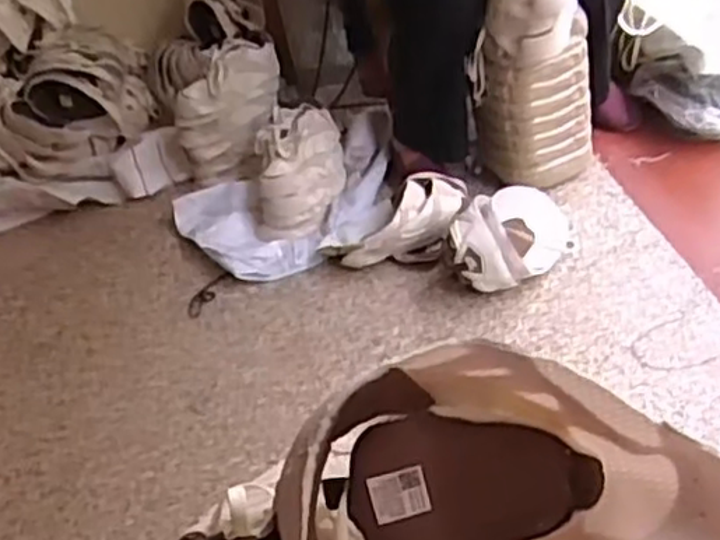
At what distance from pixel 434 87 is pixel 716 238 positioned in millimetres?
543

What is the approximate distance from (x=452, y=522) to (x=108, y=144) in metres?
1.682

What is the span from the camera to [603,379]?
115.7cm

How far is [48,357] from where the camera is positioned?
1465mm

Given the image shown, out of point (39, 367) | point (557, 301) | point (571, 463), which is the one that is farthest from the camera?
point (39, 367)

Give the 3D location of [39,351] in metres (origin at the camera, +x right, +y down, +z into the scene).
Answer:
(-0.523, 0.141, 1.481)

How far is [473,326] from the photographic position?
50.62 inches

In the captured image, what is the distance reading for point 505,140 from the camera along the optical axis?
1467mm

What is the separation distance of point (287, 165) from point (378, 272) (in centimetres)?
27.8

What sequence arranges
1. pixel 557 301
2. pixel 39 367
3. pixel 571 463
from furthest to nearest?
1. pixel 39 367
2. pixel 557 301
3. pixel 571 463

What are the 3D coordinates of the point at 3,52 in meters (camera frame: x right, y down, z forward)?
(-0.679, -0.413, 1.794)

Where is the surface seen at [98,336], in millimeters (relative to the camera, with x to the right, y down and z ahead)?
(-426, 116, 1474)

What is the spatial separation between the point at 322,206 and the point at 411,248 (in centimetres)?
23.4

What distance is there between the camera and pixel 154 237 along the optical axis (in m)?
1.660

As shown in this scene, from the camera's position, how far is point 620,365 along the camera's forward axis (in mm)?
1158

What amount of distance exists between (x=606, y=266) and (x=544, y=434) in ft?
3.311

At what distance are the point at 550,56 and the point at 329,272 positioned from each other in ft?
1.644

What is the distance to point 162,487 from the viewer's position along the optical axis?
1.164 meters

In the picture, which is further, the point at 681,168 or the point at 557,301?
the point at 681,168

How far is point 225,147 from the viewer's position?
1.719 metres

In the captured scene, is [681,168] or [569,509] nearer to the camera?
[569,509]

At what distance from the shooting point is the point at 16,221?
179.5 cm
